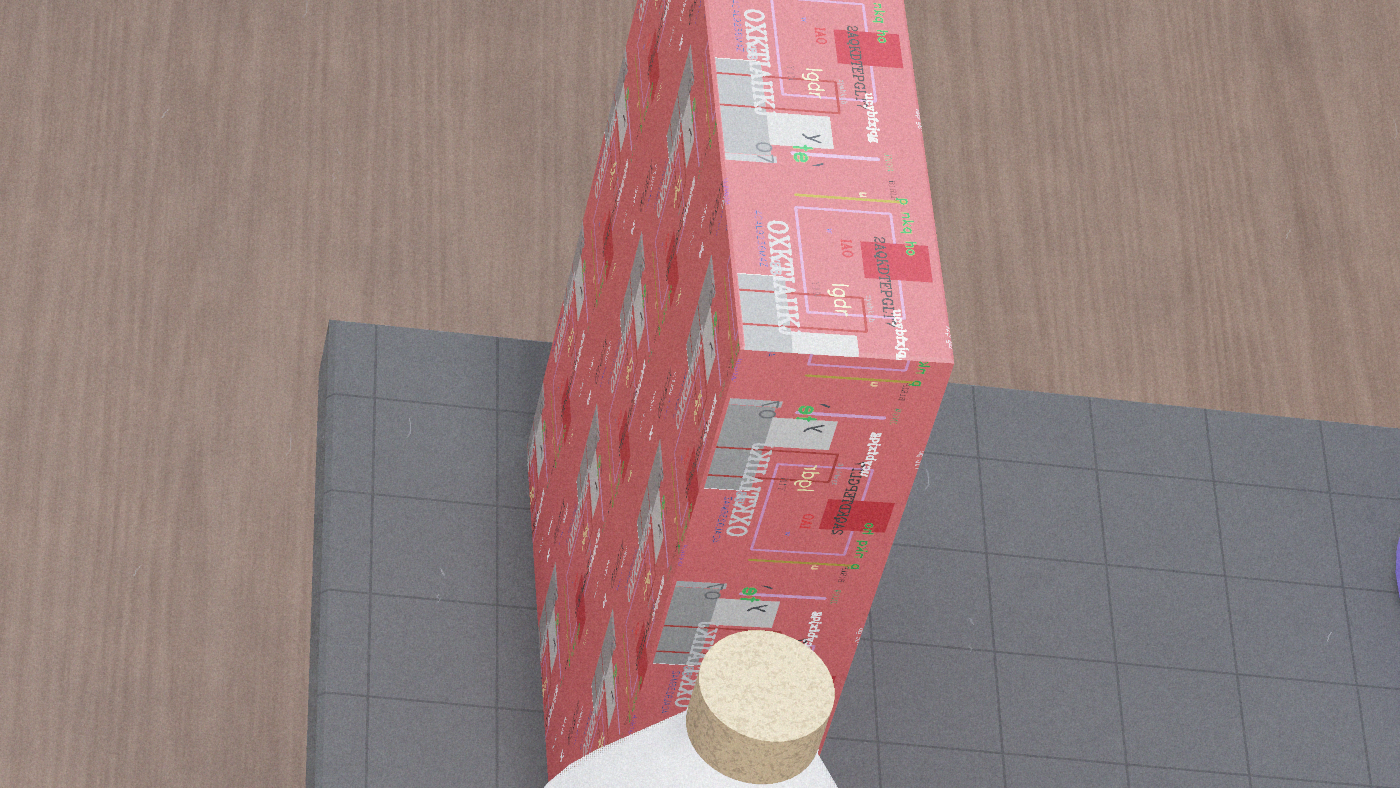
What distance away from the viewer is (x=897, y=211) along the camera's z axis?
3.994ft

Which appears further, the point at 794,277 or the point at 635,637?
the point at 635,637

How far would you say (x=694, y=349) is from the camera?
1.237m

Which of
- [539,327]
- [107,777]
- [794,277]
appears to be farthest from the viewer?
[539,327]

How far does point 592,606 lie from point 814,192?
7.59 inches

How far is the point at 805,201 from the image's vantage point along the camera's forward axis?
3.982ft

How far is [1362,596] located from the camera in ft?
5.002

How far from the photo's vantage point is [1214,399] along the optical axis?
2838 mm

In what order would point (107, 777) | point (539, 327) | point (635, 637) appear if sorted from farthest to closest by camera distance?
point (539, 327) > point (107, 777) > point (635, 637)

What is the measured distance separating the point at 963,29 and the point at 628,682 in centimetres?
173.3

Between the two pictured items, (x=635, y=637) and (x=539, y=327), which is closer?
(x=635, y=637)

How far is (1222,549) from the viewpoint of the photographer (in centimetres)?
152.7

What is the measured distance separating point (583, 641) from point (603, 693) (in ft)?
0.131

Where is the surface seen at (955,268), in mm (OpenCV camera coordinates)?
(150, -73, 2867)

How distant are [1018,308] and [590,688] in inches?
59.77

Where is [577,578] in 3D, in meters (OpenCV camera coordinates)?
(-0.035, 0.052, 1.392)

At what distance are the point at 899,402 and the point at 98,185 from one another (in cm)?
163.9

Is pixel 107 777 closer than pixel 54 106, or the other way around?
pixel 107 777

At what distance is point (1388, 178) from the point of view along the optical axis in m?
2.983

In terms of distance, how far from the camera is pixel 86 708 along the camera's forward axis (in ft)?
8.363

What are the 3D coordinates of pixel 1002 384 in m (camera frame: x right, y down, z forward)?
(0.174, -0.005, 2.815)

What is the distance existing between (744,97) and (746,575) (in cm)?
12.2

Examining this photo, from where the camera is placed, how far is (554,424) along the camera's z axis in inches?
57.07
